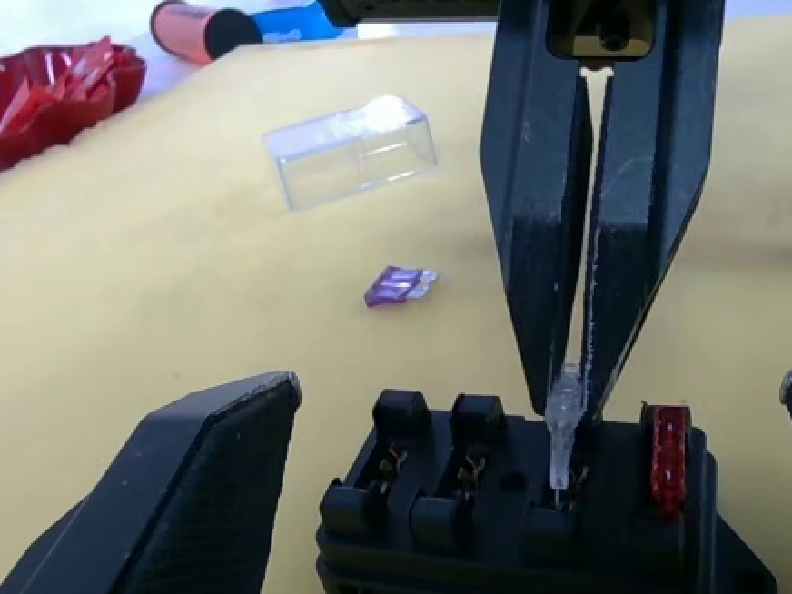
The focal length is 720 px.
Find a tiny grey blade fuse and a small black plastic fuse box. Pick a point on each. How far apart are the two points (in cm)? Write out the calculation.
Tiny grey blade fuse: pixel (567, 433), depth ~ 11.9 cm
Small black plastic fuse box: pixel (518, 584), depth ~ 10.8 cm
Gap in the image plane ~ 2.3 cm
Depth gap = 11.9 - 10.8 = 1.1 cm
Distance = sqrt(gap in the image plane**2 + depth gap**2) = sqrt(2.3**2 + 1.1**2) = 2.5 cm
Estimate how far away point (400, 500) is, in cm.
12.1
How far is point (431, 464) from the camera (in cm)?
12.5
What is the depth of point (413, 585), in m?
0.115
